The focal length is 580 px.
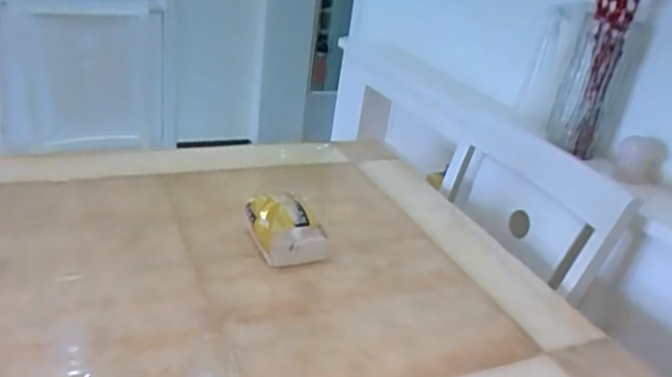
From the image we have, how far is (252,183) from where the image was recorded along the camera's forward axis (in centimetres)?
116.7

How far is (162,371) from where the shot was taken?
66.6 cm

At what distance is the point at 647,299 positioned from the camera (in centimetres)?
102.6

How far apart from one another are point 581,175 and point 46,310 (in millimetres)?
882

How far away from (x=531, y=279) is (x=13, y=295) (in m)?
0.79

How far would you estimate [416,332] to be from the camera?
785mm

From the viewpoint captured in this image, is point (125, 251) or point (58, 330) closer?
point (58, 330)

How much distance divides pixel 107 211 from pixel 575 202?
0.82m

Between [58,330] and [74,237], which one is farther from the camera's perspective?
[74,237]

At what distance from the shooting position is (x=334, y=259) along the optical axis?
36.60 inches

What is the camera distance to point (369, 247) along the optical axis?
3.191 feet

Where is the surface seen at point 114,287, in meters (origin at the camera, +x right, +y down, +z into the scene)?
(-0.302, 0.135, 0.787)

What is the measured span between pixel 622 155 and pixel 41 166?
3.720 feet

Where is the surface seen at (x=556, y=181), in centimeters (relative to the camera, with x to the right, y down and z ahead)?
(40.9, -1.3, 107.2)

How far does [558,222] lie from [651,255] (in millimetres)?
156

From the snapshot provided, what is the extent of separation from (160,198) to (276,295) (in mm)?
354

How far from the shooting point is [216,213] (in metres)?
1.03

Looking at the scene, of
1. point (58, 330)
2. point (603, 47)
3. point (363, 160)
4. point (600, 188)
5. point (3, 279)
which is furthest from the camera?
point (363, 160)

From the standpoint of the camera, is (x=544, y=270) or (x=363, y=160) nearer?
(x=544, y=270)

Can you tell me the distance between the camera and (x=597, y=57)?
115.0 centimetres

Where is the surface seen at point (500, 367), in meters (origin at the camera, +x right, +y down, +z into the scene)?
(0.209, 0.229, 0.736)

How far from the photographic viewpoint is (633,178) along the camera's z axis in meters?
1.09

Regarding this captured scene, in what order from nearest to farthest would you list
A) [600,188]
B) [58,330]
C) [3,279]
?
[58,330] → [3,279] → [600,188]
